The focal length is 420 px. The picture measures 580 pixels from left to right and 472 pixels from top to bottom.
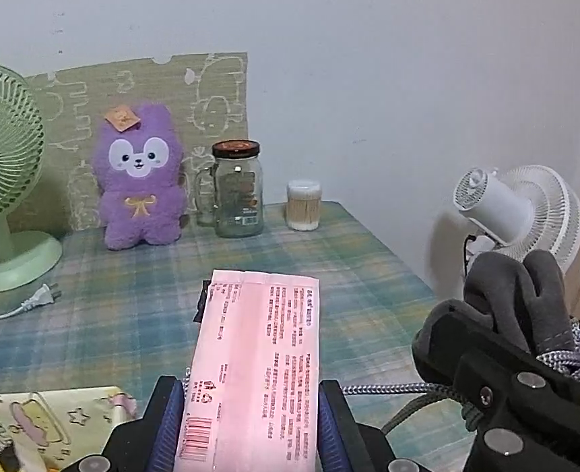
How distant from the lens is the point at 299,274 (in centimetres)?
54.0

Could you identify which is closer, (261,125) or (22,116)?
(22,116)

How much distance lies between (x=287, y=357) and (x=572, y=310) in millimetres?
1371

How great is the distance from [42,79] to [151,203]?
0.278 metres

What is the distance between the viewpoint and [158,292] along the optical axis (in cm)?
48.9

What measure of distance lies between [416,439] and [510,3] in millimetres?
916

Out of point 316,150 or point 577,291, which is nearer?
point 316,150

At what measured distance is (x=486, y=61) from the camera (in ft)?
2.558

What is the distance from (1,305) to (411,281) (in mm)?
547

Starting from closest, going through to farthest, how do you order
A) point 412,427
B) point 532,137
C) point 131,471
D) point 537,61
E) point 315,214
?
point 131,471 < point 412,427 < point 315,214 < point 537,61 < point 532,137

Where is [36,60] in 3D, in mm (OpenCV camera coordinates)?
(-382, -289, 518)

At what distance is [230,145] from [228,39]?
189 mm

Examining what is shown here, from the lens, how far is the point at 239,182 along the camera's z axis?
60.2 cm

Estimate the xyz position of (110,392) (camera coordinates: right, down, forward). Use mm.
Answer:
(-108, 94, 221)

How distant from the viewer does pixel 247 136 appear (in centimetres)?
69.4

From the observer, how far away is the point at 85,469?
6.6 centimetres

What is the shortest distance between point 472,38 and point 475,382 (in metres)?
0.873

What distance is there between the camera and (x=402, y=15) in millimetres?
684

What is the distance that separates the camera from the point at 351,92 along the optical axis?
720 mm

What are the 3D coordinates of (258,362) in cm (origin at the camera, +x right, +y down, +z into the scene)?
(-0.9, 3.7, 11.8)

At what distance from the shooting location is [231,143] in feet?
2.021

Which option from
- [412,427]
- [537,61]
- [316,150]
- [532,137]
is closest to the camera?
[412,427]

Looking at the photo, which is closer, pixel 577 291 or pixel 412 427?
pixel 412 427
